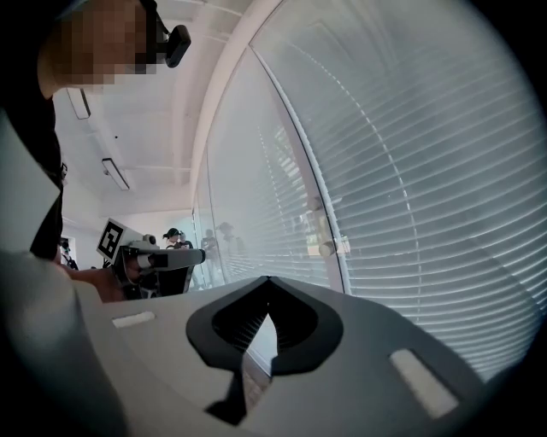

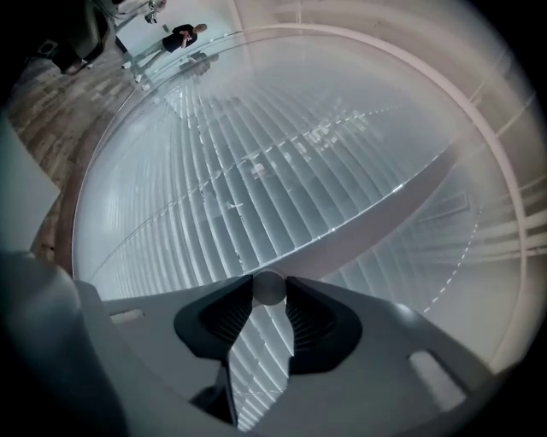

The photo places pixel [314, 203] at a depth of 17.4 cm.
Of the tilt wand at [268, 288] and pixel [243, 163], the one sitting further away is pixel [243, 163].
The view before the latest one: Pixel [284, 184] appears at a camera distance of 43.2 cm.
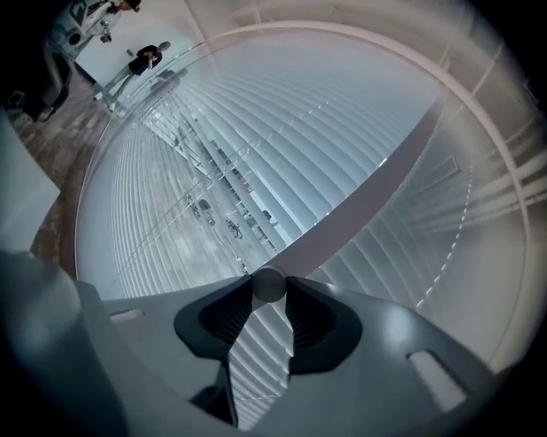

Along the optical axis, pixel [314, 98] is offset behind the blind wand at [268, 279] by 11.3 cm.
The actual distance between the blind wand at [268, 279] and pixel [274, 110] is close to 29.3 cm.
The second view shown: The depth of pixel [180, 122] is 28.8 cm.
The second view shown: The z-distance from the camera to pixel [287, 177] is 18.7 cm.
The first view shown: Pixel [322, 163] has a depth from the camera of 30.9 cm.
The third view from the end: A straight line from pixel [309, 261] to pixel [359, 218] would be 19.4 cm long.
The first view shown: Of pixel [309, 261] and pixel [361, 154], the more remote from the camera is pixel [309, 261].
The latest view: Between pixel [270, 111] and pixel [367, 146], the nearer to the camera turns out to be pixel [367, 146].
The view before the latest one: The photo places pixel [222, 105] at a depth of 27.2 cm.
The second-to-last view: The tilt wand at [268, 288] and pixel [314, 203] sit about 12.3 cm from each other.
